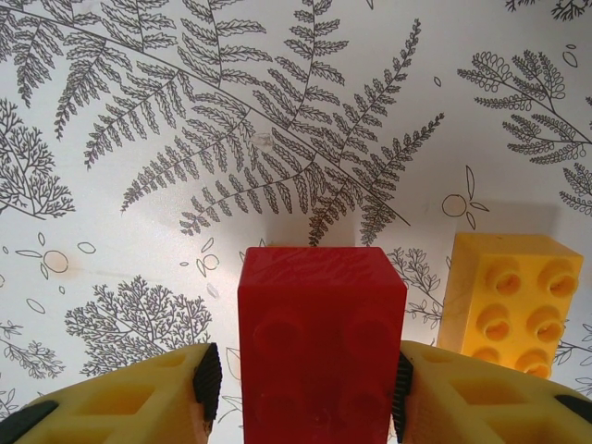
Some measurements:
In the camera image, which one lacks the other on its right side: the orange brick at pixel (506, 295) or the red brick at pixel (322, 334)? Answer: the orange brick
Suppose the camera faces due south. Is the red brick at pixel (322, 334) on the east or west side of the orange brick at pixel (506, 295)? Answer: east
